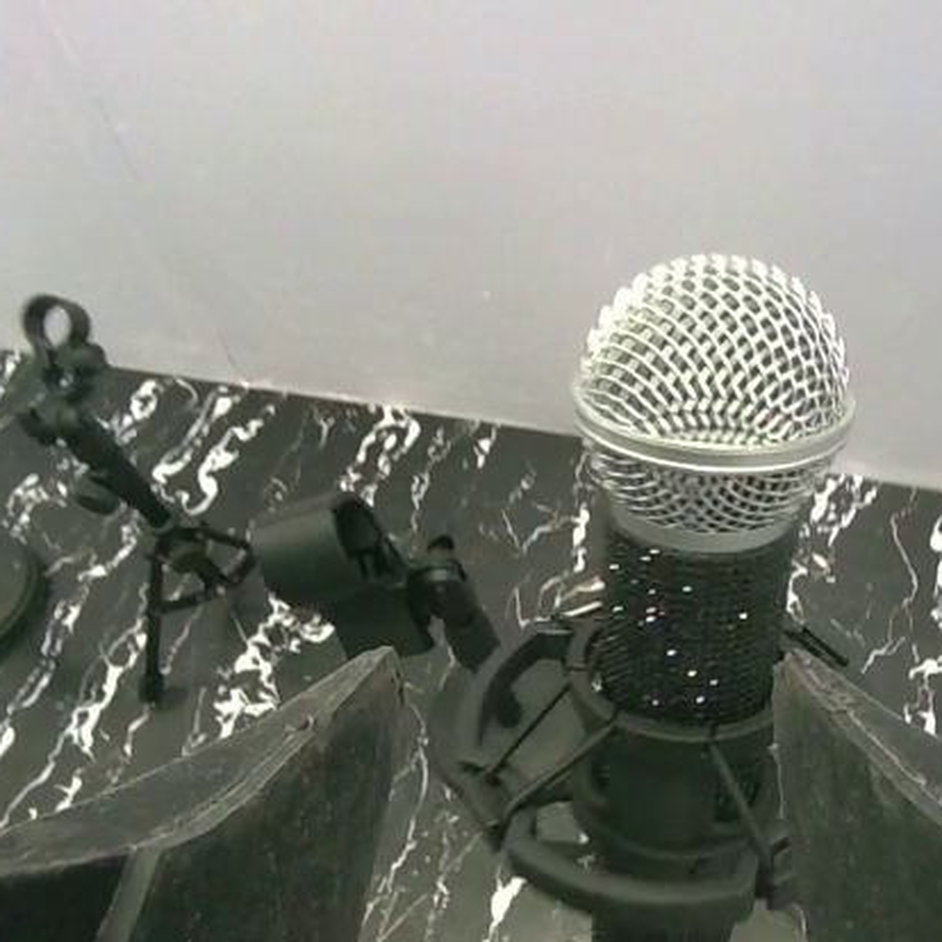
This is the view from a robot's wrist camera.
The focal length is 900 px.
How far is the mic at (715, 408) laterally from where the fingertips are? Report lengths in cm. No need to be exact. Leave out the unit. Count right as positive.
2
Would a 50cm advance of the TCP along its approach vector fall short of the tripod stand at (73, 362)? True or false?
False.
Q: lateral offset of the tripod stand at (73, 362) from the end effector's fingertips. Report lengths in cm. No need to be exact. Leave out the unit. Count right as positive.
-28
Compute the distance along the gripper's forward axis from the finger tips to the mic at (715, 408). Report lengths in cm. No need to be exact. Leave out the unit.
3
